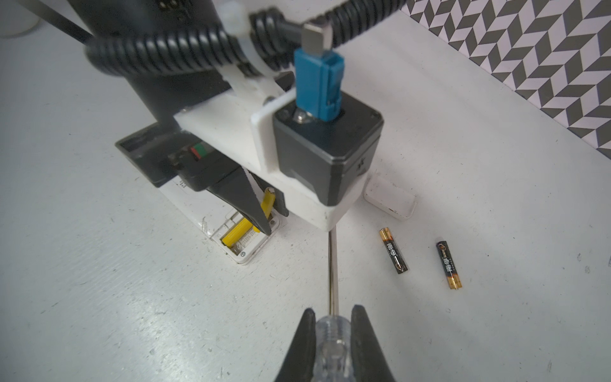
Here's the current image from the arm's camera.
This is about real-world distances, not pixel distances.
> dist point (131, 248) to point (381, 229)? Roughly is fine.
23 centimeters
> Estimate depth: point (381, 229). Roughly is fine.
22 centimeters
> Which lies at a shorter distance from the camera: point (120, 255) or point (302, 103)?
point (302, 103)
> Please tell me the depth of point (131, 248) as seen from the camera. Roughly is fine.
19 centimeters
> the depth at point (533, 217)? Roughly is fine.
26 centimeters
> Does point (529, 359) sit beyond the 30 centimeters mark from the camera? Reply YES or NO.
NO
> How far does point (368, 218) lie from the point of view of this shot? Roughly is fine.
23 centimeters
